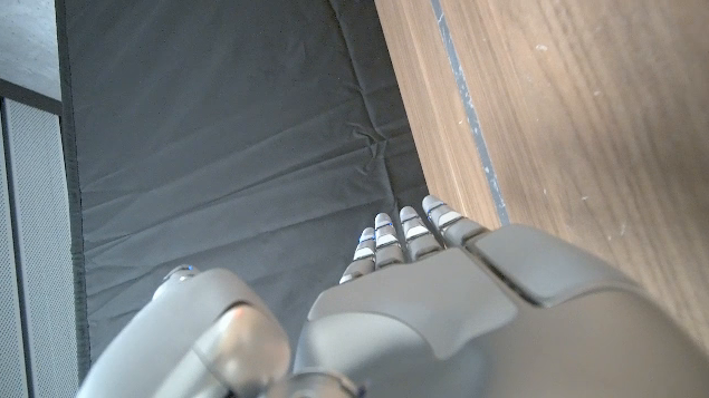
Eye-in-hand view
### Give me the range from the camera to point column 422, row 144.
approx. 47.8 centimeters

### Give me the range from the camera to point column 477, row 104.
approx. 24.2 centimeters

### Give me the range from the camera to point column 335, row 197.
approx. 54.9 centimeters

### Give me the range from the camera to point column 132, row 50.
approx. 67.4 centimeters

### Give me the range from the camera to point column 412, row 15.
approx. 35.5 centimeters

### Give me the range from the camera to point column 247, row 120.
approx. 59.8 centimeters

